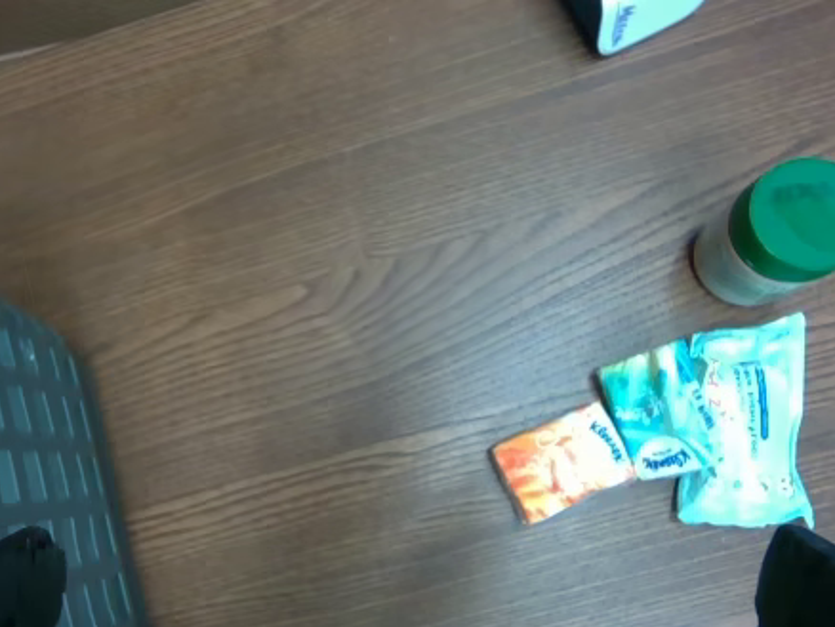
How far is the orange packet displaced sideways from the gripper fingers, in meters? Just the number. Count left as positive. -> -0.106
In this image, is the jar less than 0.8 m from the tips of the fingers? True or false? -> true
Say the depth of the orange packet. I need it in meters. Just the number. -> 0.374
